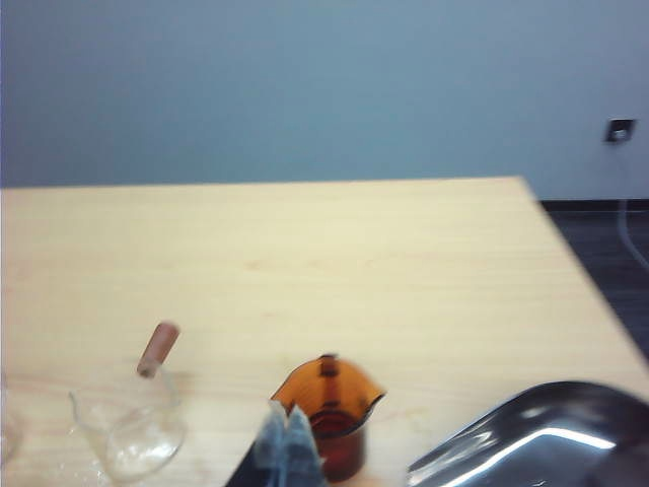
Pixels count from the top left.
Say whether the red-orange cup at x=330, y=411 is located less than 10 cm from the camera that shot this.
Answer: no
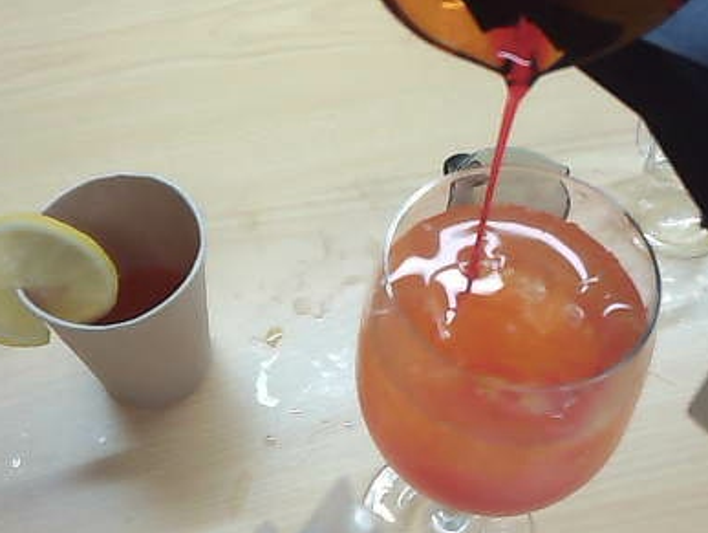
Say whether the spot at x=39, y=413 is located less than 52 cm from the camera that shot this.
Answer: yes
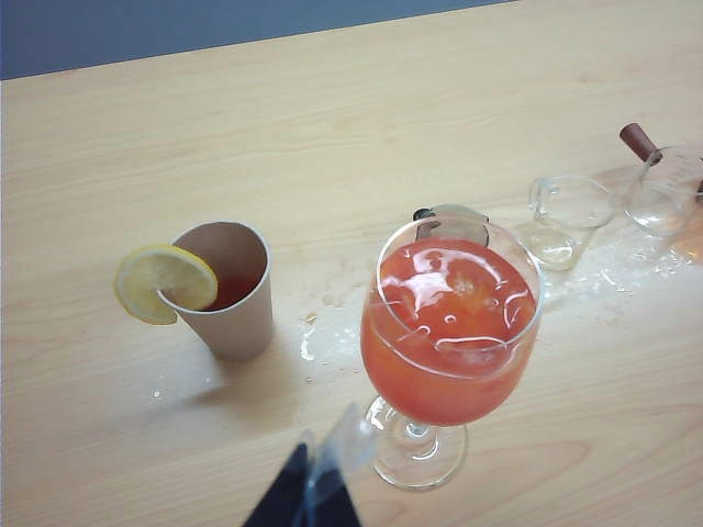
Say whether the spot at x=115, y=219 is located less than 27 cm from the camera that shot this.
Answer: no
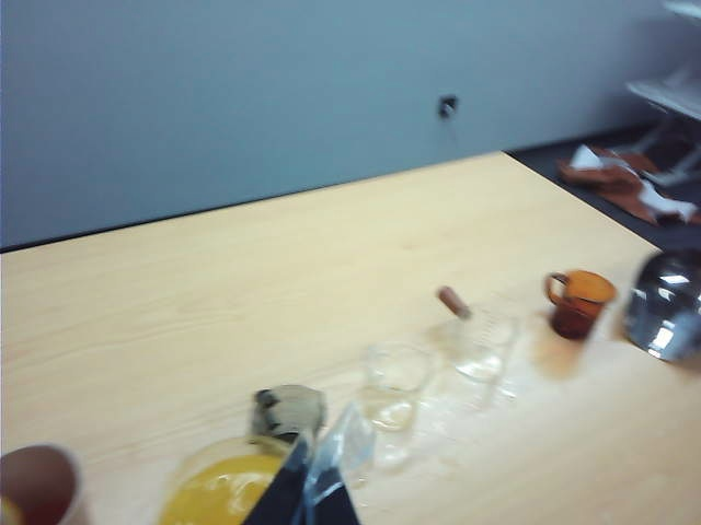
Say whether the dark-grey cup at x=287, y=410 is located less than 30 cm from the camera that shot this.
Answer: no
